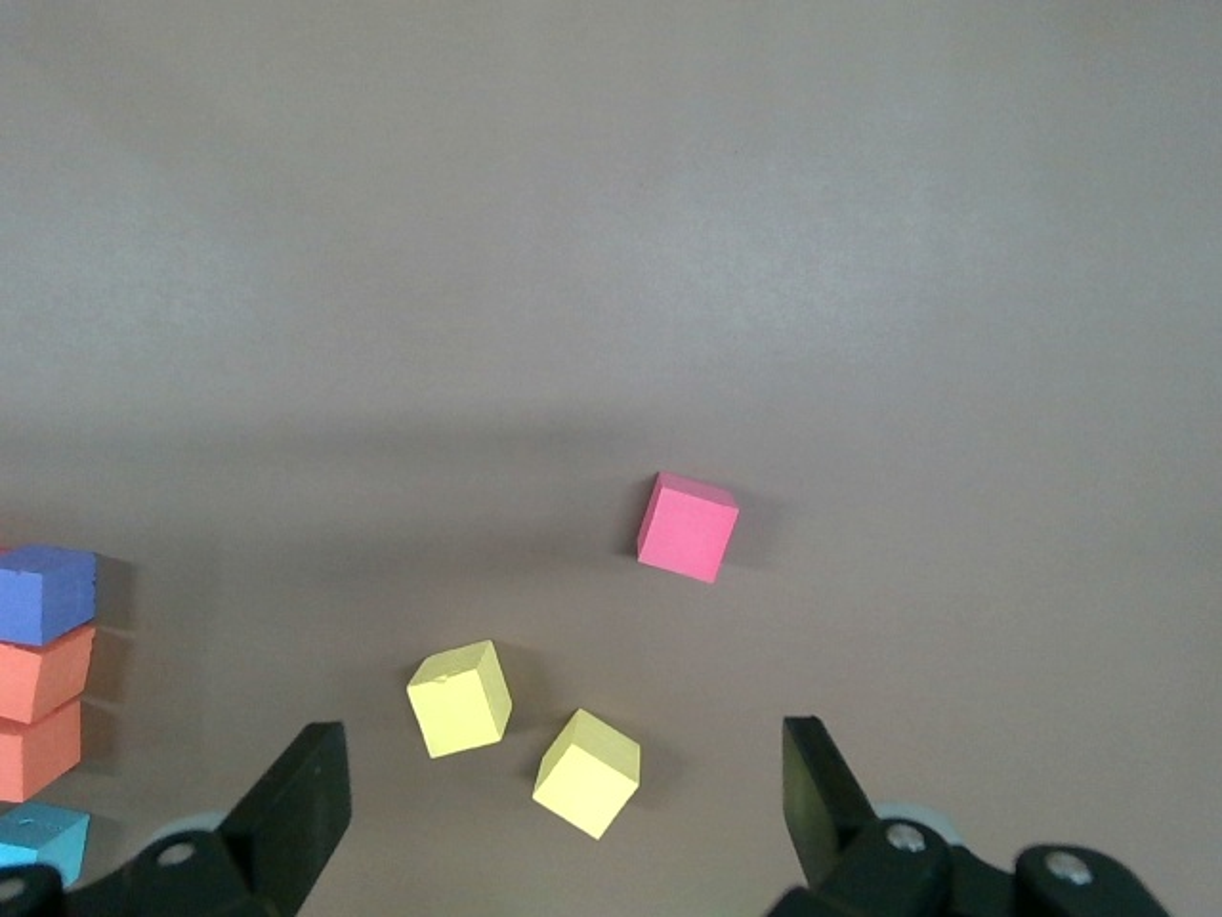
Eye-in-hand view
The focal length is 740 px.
Estimate depth: the orange cube near (41, 677). Answer in inches. Roughly is fine.
=> about 23 in
Would you say the pink block near (694, 514) is wider than 4.2 in? True or false?
=> false
the depth at the pink block near (694, 514) (inches)? Roughly is fine.
=> about 21 in
